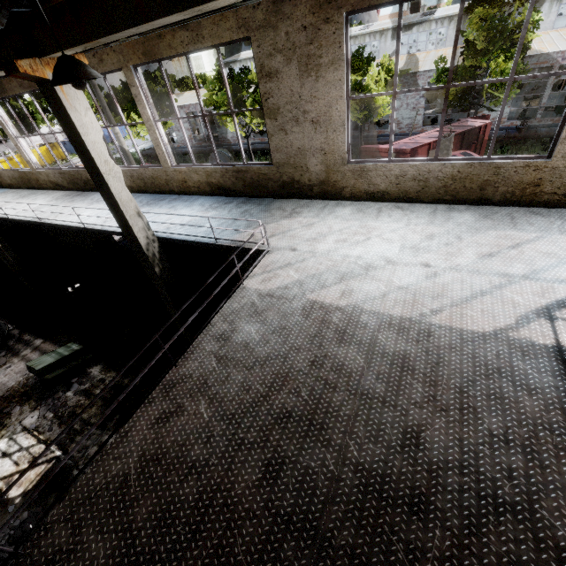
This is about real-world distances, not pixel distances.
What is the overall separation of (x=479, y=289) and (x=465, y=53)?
18545mm

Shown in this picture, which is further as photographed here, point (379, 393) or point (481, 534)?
point (379, 393)

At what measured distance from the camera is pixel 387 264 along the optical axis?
5023mm

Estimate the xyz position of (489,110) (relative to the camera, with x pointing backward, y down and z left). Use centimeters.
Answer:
(-1706, -1042, -1245)

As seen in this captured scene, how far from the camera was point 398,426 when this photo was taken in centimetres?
295

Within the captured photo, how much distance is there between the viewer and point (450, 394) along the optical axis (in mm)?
3113

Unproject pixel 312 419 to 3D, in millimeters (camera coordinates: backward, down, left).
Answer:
(-3145, 1518, -329)

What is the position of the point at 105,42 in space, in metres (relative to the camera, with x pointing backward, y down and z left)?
(-4.40, -3.75, 2.76)

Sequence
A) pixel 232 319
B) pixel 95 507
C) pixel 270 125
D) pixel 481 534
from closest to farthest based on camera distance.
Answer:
pixel 481 534 < pixel 95 507 < pixel 232 319 < pixel 270 125

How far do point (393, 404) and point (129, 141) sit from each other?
200 ft

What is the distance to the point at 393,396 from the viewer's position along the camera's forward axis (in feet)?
10.5

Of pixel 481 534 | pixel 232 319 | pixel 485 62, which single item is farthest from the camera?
pixel 485 62

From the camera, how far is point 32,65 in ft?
15.3

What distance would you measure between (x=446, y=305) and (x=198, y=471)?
3.80 m

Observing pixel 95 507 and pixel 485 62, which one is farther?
pixel 485 62

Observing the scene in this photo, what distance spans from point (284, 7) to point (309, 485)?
300 inches

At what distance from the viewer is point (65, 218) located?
31.7ft

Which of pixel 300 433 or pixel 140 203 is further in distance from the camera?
pixel 140 203

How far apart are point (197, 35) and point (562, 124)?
7.38 metres

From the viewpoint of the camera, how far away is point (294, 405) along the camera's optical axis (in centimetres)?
330

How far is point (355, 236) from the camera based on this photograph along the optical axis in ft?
19.4

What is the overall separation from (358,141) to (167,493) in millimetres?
25475

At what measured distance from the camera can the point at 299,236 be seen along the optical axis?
247 inches
